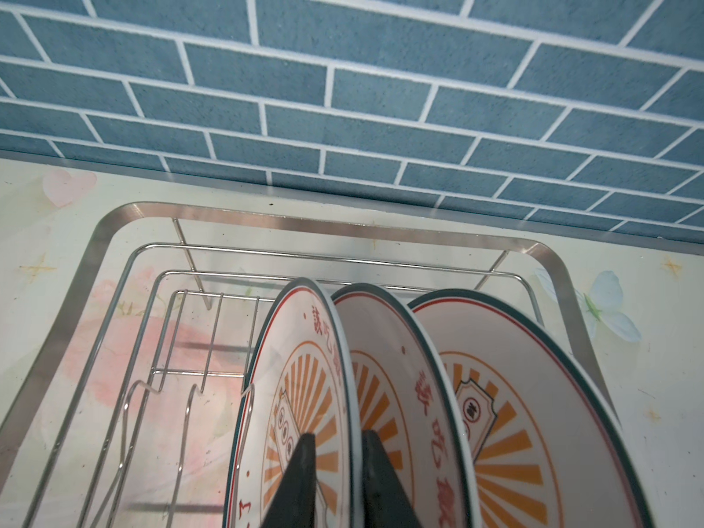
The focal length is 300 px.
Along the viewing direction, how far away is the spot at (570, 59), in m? 0.256 m from the camera.
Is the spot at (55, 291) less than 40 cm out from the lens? Yes.
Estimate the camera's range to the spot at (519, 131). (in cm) Close to 31.0 cm.
